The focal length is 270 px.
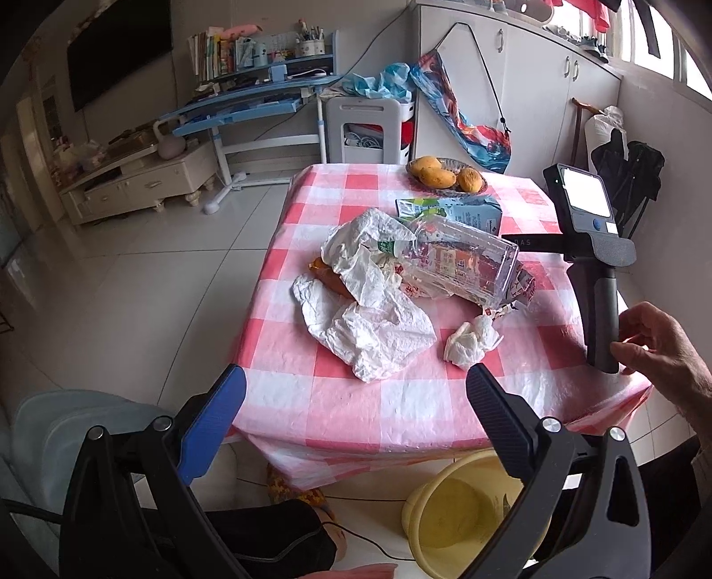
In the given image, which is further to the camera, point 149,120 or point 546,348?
point 149,120

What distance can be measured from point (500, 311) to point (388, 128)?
1056mm

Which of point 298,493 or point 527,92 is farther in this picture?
point 527,92

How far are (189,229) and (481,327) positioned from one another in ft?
4.442

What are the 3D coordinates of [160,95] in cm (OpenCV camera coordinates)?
(-121.9, -121.9, 106.9)

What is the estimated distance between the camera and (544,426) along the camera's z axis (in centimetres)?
6.1

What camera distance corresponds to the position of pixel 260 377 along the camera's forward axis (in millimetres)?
215

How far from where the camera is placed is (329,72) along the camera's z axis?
100.6cm

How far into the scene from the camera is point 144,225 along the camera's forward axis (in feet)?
4.060

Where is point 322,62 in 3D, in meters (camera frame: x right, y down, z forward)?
(-0.151, -1.081, 0.969)

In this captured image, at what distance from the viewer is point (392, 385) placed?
0.211 meters

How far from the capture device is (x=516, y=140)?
3.413 feet

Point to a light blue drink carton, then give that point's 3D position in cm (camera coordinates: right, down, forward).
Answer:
(463,212), at (12.2, -8.7, 28.3)

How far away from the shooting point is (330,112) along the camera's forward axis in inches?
41.59

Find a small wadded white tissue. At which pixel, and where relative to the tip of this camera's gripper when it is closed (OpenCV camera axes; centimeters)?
(471, 341), offset (10.0, 0.9, 8.4)

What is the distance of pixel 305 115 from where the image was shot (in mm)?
1228

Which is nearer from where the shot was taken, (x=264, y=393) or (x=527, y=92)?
(x=264, y=393)

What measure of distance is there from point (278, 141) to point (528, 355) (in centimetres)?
138.5

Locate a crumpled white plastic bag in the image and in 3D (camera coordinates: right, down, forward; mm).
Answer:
(365, 294), at (10, 5, 242)

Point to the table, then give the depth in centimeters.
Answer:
(400, 419), 19.1 centimeters

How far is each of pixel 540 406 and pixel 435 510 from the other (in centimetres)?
37.9
